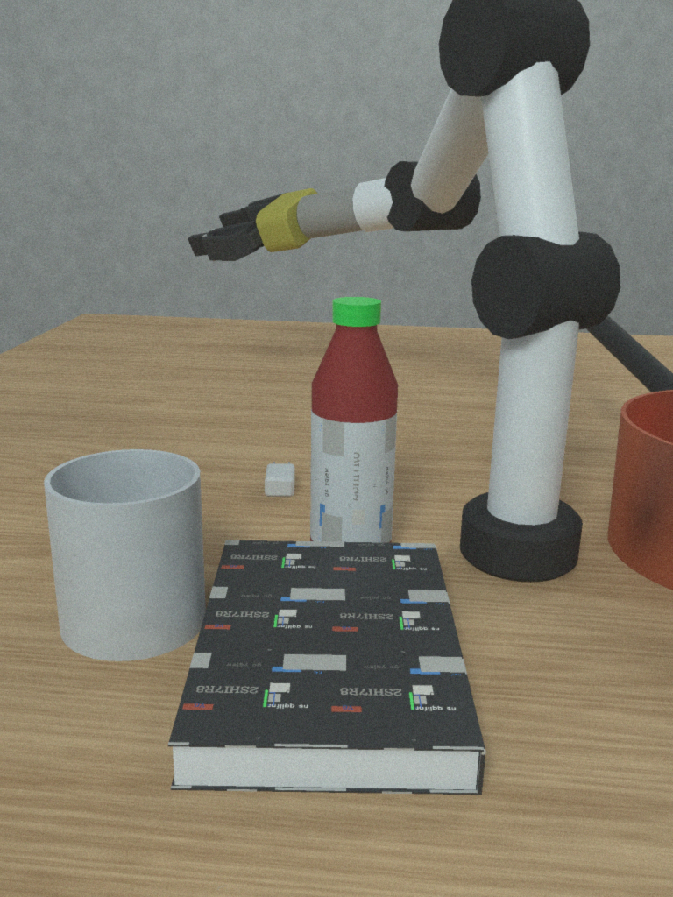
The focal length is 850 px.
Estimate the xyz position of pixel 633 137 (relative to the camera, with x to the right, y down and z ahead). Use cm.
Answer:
(125.7, -131.6, 358.9)

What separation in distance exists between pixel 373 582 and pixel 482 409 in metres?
0.449

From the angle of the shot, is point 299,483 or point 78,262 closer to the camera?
point 299,483

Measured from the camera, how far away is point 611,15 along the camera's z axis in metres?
3.420

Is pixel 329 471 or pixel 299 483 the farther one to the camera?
pixel 299 483

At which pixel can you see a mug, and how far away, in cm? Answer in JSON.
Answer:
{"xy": [127, 553], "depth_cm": 43.7}

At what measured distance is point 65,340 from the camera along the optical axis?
118.3 cm

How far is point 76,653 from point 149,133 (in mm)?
3345

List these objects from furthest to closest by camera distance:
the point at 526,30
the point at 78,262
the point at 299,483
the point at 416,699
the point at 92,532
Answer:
the point at 78,262
the point at 299,483
the point at 526,30
the point at 92,532
the point at 416,699

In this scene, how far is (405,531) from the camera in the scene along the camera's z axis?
24.34 inches

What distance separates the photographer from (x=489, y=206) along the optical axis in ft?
11.944

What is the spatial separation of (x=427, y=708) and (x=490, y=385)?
2.153 ft

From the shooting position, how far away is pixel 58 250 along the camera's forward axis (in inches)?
140.55

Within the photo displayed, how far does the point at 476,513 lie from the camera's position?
56.4 cm

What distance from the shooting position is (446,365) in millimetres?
1085

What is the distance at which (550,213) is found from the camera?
49.4cm

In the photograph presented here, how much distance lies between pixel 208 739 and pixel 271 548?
0.600ft

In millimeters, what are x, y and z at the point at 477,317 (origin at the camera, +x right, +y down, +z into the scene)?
(631, -588, 3802)

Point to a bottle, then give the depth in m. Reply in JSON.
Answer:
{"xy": [353, 430], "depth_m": 0.522}
